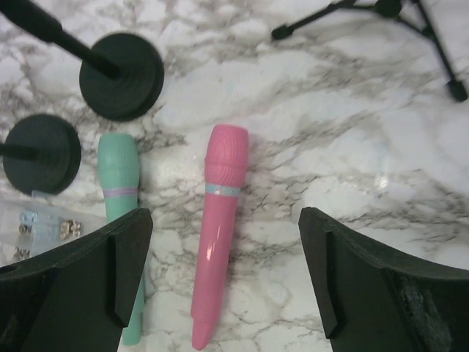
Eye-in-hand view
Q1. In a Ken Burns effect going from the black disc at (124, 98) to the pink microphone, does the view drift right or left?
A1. Right.

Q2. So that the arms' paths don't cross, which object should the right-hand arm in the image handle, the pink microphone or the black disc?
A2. The pink microphone.

